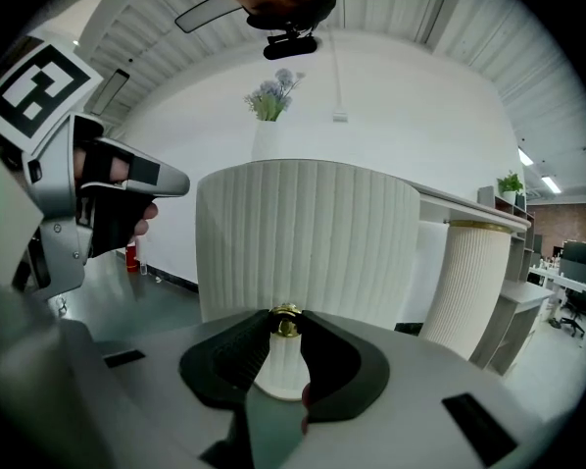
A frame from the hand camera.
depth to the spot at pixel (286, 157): 83.8 centimetres
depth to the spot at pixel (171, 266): 110.8 centimetres
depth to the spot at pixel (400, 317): 77.8 centimetres
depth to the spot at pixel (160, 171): 8.8 centimetres
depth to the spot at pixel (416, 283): 74.5 centimetres
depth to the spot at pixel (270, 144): 36.3 centimetres
